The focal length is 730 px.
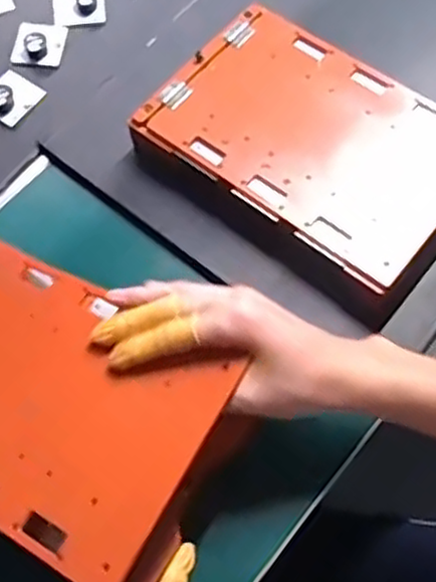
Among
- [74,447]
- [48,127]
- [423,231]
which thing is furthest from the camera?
[48,127]

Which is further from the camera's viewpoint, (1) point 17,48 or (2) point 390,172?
(1) point 17,48

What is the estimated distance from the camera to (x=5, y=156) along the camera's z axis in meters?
0.63

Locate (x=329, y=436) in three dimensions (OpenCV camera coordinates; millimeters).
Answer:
(74, 97, 496)

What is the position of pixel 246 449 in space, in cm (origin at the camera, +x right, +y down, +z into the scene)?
(1.9, 10.5, 49.4)

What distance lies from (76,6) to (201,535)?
0.49m

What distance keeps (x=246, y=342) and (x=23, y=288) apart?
181 millimetres

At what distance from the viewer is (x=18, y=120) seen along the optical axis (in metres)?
0.64

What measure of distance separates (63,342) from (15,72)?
29.9 cm

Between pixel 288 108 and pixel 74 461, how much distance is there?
1.046 ft

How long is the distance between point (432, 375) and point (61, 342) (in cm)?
24.1

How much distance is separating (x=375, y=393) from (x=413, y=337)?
12.8cm

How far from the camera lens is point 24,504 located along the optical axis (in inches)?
17.26

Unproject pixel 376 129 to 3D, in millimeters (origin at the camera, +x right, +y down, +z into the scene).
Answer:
(126, -129, 580)

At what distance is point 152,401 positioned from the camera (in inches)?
17.78

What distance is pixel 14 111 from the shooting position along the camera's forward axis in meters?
0.64

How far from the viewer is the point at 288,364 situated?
1.475 ft

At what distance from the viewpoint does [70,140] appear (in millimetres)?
649

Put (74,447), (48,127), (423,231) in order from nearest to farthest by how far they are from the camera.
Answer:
1. (74,447)
2. (423,231)
3. (48,127)

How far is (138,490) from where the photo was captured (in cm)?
42.9

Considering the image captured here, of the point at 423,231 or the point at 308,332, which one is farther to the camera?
the point at 423,231

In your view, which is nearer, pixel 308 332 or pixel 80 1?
pixel 308 332

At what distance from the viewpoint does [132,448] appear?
17.36 inches
